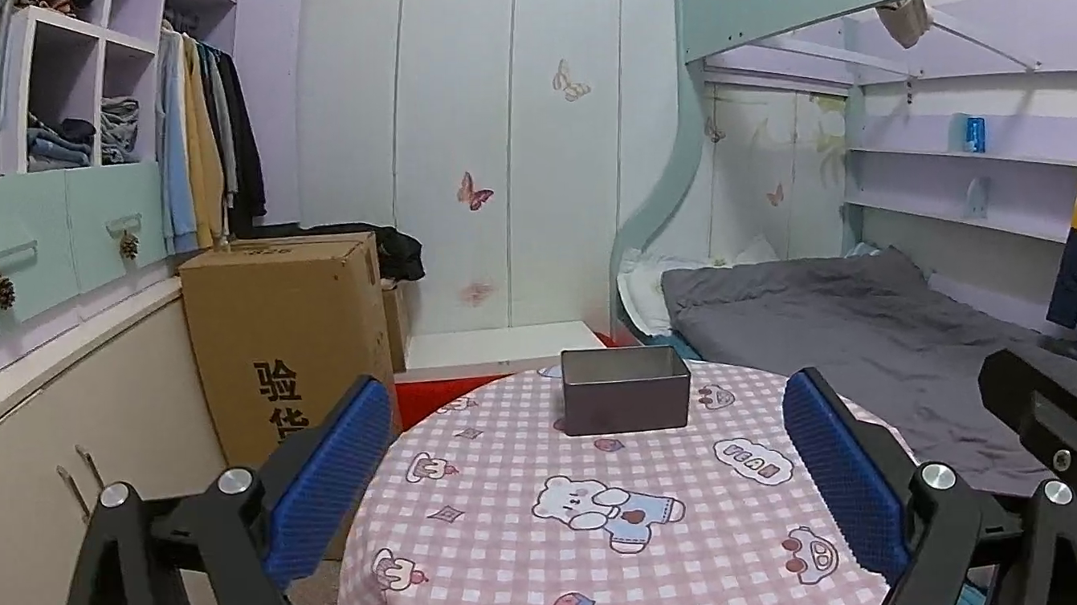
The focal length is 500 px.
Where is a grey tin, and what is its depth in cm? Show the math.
Location: (625, 389)
Opposite edges: (562, 394), (690, 386)
Size in pixels = √((690 − 562)² + (394 − 386)²) = 128 px
True size ≈ 14.1 cm
Distance from the camera = focal length × true size / size in pixels = 500 × 14.1 / 128 = 55.1 cm
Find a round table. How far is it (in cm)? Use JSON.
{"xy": [585, 584], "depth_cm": 30.2}
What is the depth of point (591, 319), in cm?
183.6
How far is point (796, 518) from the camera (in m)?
0.355
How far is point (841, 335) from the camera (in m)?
1.231
